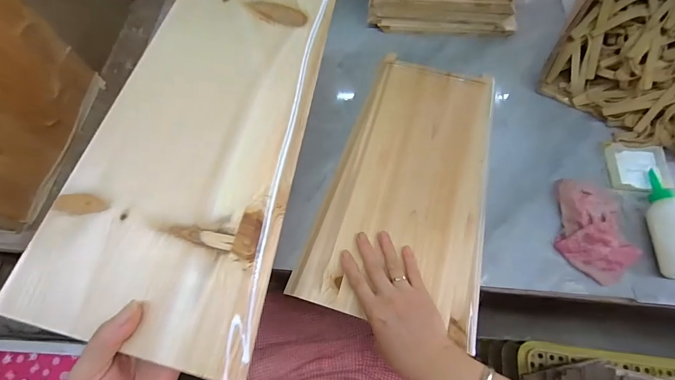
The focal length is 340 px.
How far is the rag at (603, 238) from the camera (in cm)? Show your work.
Edge pixels: (599, 187), (599, 283)
True span ≈ 13.4 cm
Span in the image = 283 − 187 = 96 px
Distance from the camera = focal length × true span / span in the image = 340 × 13.4 / 96 = 47.5 cm
